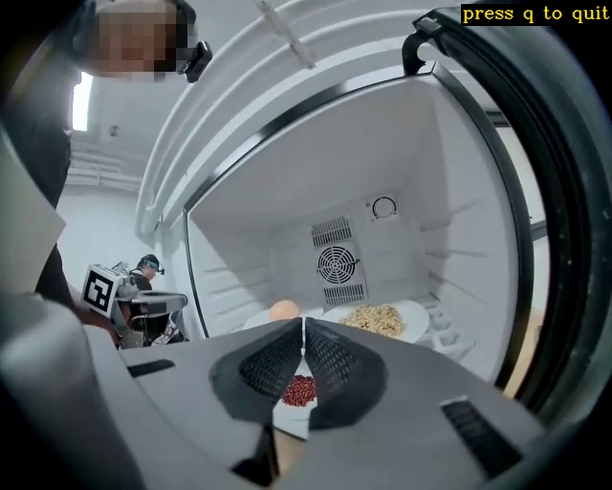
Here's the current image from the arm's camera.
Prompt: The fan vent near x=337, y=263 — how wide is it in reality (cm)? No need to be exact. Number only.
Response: 8

